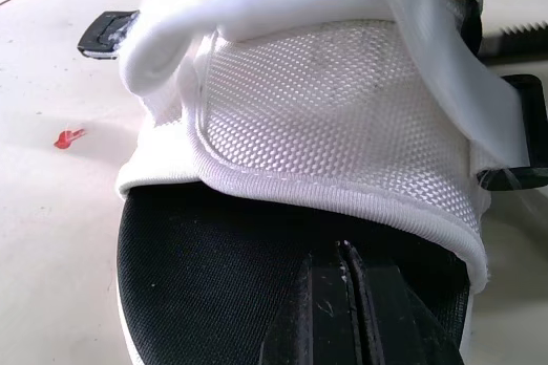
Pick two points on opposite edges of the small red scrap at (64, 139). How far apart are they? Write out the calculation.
Real span ≈ 1.2 cm
Endpoints: (55, 147), (77, 129)
Apparent span = √((77 − 55)² + (147 − 129)²) = 28 px
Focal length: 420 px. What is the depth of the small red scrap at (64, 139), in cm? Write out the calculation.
Distance = focal length × real span ÷ apparent span = 420 × 1.2 ÷ 28 = 18.0 cm
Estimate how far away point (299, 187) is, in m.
0.085
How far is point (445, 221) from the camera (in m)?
0.091
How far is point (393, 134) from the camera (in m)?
0.088
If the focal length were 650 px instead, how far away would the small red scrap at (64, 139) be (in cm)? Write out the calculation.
Distance = focal length × real span ÷ apparent span = 650 × 1.2 ÷ 28 = 27.9 cm
